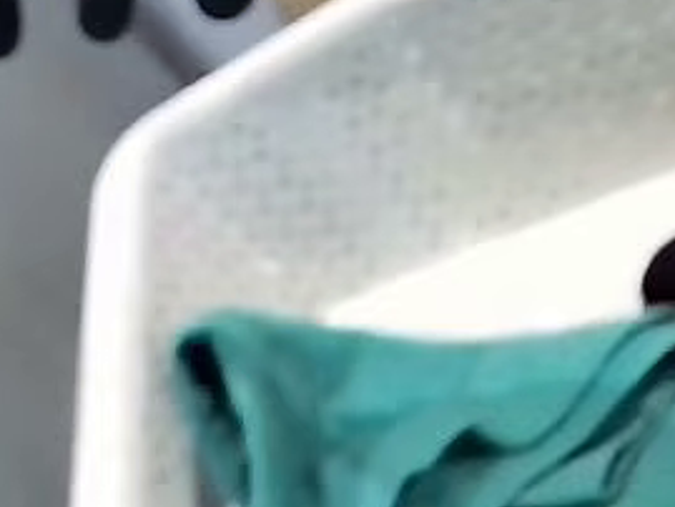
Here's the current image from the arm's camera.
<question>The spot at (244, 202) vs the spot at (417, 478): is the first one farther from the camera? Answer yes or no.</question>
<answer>yes</answer>
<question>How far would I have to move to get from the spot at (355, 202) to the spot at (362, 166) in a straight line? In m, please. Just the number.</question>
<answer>0.017</answer>
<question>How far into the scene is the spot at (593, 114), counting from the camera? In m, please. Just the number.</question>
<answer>0.292</answer>
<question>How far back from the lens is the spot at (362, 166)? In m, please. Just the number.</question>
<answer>0.297</answer>
